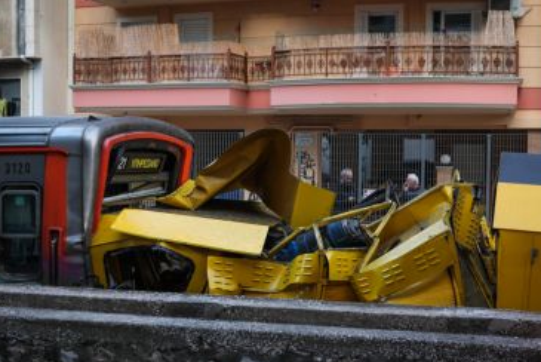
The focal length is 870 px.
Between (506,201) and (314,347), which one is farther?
(506,201)

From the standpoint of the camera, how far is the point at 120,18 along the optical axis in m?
25.1

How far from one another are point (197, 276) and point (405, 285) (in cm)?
170

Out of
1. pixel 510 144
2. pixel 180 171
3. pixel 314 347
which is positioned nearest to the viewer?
pixel 314 347

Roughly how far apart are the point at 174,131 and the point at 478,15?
14.1m

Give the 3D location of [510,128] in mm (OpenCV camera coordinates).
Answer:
(5769, -1264, 20850)

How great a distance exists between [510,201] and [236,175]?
9.43ft

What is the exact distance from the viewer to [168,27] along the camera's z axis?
22.6 m

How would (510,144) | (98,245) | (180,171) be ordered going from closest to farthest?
(98,245) < (180,171) < (510,144)

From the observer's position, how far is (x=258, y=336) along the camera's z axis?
16.9 ft

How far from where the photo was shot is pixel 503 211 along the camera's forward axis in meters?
6.49

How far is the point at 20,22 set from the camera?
80.5 ft

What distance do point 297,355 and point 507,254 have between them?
7.04 ft

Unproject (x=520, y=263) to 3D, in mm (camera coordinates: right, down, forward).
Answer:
(1854, 609, 6404)

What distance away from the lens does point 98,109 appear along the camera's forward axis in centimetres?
2339

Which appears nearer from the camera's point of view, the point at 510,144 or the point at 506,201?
the point at 506,201

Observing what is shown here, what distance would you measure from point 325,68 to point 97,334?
52.9 feet

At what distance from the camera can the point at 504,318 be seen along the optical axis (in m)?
5.06

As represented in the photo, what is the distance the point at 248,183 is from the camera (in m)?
8.95

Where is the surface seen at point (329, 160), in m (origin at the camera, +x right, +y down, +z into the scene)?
(1.14, -0.38, 16.77)

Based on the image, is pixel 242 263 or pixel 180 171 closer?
pixel 242 263

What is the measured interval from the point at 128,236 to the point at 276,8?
54.8 feet

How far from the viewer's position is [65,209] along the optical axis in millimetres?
7872
